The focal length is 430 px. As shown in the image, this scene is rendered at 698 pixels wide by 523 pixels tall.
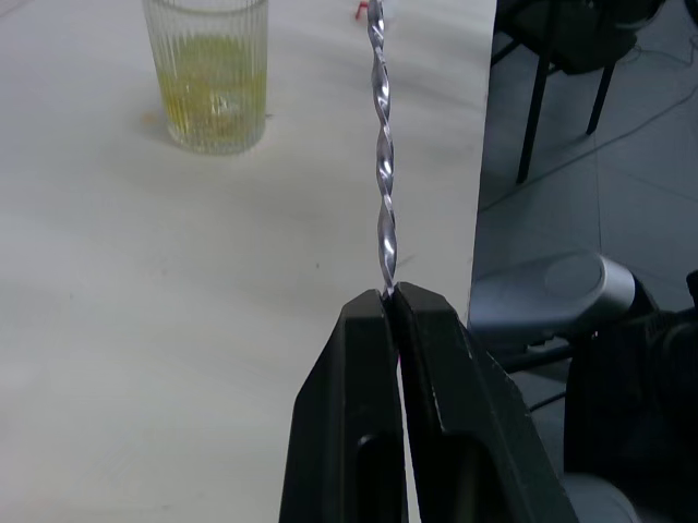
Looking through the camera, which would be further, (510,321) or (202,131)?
(510,321)

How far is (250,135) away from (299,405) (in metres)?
0.244

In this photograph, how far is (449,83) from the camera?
1.322ft

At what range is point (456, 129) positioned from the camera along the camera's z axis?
361 millimetres

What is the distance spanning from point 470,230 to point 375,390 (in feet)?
0.817

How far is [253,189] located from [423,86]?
20.1 cm

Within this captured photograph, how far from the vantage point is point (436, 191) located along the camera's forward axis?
1.021 ft

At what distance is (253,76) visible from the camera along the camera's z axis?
25.6 centimetres

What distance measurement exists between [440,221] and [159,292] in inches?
7.09

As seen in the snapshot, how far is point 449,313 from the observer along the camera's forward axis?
77 millimetres

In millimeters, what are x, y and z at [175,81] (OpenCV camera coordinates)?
(-100, -102, 249)

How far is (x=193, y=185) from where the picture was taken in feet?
0.912

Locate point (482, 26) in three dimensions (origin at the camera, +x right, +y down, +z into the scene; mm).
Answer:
(152, -263, 489)

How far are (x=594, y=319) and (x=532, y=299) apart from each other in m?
0.059

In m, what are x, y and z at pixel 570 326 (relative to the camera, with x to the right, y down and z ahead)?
(0.212, 0.065, 0.408)

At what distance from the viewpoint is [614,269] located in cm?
39.7

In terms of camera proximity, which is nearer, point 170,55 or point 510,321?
point 170,55

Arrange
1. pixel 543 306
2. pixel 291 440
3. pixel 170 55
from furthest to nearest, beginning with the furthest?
pixel 543 306 > pixel 170 55 > pixel 291 440

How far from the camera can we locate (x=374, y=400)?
0.061 m

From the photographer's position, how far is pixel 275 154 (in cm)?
30.8

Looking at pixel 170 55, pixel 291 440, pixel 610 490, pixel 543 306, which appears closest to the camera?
pixel 291 440

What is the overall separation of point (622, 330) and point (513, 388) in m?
0.391

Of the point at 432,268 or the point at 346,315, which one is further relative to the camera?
the point at 432,268
